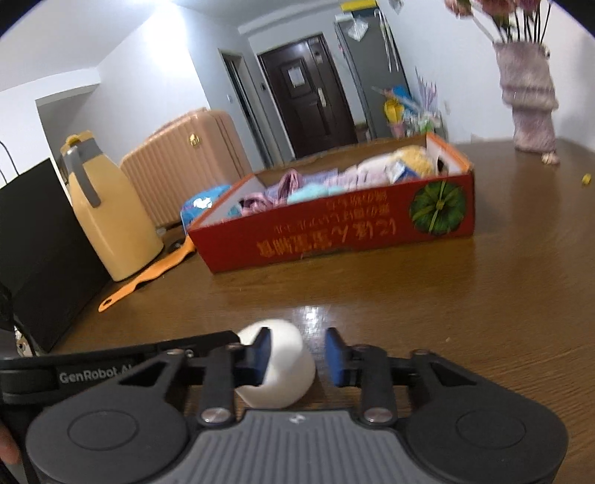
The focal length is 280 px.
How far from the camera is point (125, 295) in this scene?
417 mm

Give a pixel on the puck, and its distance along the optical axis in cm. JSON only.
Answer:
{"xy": [282, 363], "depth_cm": 15.8}

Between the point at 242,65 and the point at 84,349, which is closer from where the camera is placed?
the point at 84,349

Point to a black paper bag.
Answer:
(37,252)

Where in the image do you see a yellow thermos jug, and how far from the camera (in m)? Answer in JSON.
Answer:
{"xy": [107, 213], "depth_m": 0.423}

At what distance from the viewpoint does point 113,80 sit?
2221 millimetres

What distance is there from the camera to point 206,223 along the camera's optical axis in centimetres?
35.5

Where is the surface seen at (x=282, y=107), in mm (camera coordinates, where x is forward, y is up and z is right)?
(4231, 2803, -292)

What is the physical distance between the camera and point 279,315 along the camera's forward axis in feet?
0.814

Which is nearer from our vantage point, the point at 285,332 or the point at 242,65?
the point at 285,332

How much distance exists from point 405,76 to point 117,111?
3371 mm

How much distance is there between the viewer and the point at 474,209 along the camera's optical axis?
227 mm

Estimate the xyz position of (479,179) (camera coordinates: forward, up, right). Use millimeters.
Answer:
(344, 138, 278)

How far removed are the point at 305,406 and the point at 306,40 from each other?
507.3 centimetres

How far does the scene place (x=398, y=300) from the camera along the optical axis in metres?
0.214

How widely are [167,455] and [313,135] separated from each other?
4990mm

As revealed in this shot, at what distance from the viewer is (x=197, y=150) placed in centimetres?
53.6

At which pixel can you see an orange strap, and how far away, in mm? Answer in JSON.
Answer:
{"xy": [149, 275], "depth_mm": 439}

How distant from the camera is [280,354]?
16.2 cm

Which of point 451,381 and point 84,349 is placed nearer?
point 451,381

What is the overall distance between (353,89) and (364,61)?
179.6 cm
